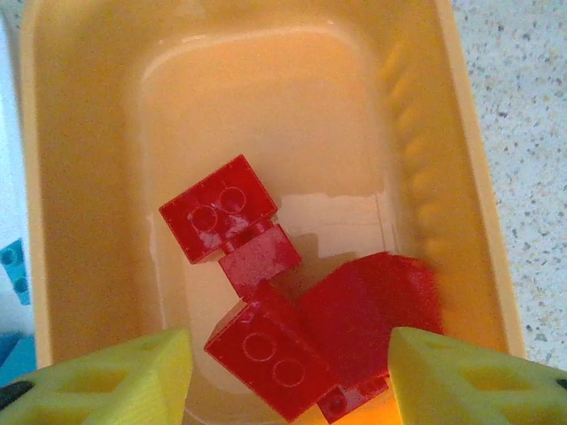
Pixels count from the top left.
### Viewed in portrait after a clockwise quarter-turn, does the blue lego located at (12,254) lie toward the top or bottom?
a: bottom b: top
b

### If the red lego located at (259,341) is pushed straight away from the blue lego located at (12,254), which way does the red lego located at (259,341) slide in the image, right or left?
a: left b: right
b

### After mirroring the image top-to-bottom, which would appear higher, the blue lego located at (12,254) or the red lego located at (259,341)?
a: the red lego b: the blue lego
a

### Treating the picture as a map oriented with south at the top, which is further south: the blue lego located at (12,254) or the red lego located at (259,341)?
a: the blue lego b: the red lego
a

